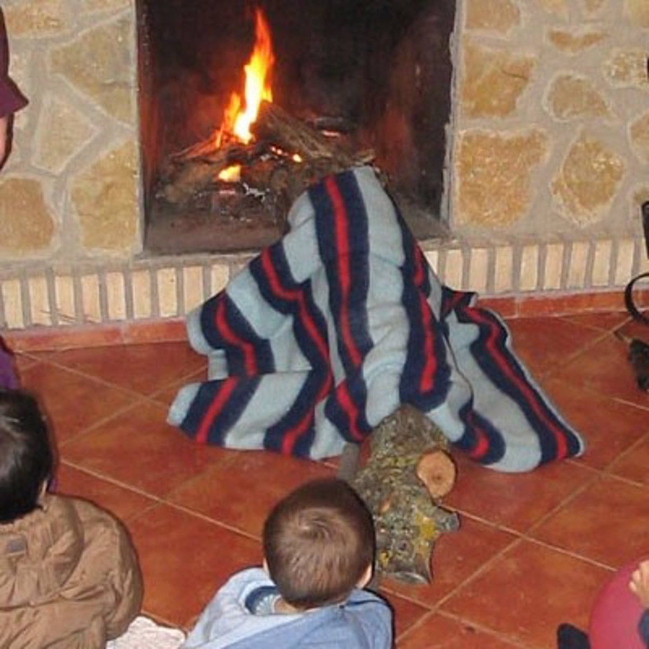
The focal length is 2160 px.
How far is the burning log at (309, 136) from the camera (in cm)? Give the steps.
Opposite edges: (257, 117), (351, 163)
Actual span ≈ 23.2 cm
Span in pixels = sqrt((351 - 257)^2 + (163 - 117)^2) = 105 px
Depth = focal length * actual span / span in pixels = 2160 * 23.2 / 105 = 477.3 cm
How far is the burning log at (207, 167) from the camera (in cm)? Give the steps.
Opposite edges: (158, 194), (262, 147)
Actual span ≈ 25.2 cm
Span in pixels = sqrt((262 - 158)^2 + (194 - 147)^2) = 114 px
Depth = focal length * actual span / span in pixels = 2160 * 25.2 / 114 = 477.5 cm
